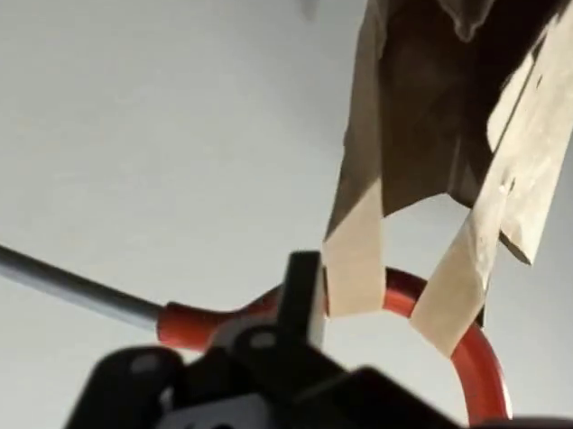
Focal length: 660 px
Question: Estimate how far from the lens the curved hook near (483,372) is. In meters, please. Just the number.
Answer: 0.225

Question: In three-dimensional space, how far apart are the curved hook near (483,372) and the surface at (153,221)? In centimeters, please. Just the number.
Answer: 35.3

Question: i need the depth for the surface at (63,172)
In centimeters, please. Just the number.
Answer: 49.1

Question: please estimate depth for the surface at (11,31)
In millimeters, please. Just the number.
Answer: 471

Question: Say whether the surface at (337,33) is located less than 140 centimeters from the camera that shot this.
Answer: Yes

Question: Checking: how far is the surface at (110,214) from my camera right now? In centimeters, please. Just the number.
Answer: 51.1

